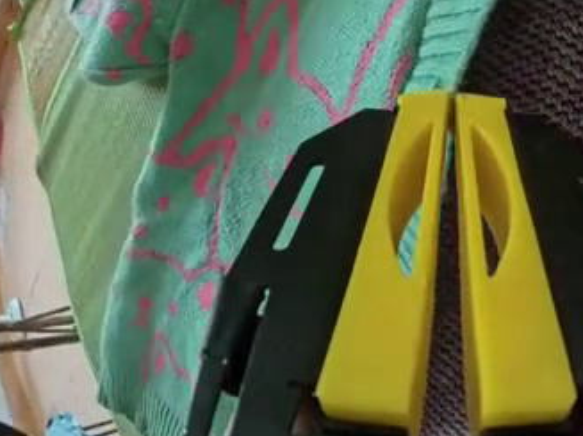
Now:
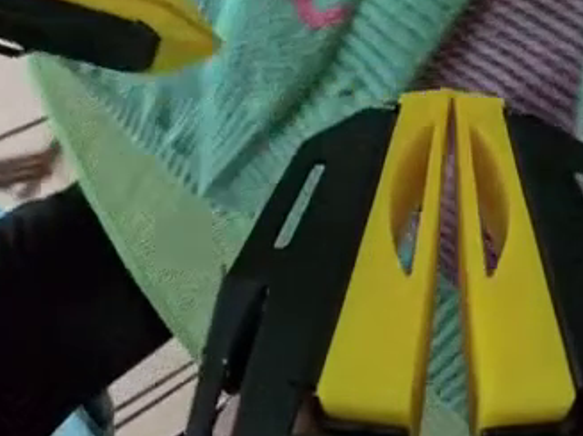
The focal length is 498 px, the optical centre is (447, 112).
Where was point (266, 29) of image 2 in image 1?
out of view
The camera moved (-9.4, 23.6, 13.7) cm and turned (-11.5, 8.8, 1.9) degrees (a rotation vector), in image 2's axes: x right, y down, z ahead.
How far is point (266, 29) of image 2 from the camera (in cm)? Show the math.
In image 1: out of view, so can't triangulate
Depth ≈ 18.4 cm
